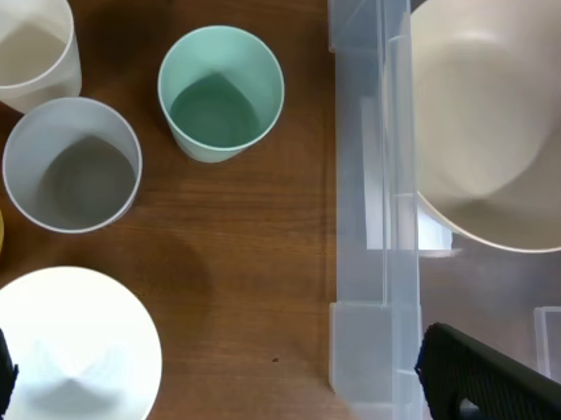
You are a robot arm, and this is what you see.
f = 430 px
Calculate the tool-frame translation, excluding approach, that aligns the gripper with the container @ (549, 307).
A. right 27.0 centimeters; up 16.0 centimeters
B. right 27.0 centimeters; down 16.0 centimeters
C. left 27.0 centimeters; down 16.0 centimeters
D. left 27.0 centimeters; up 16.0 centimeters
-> B
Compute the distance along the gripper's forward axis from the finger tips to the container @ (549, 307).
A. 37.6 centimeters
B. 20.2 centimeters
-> B
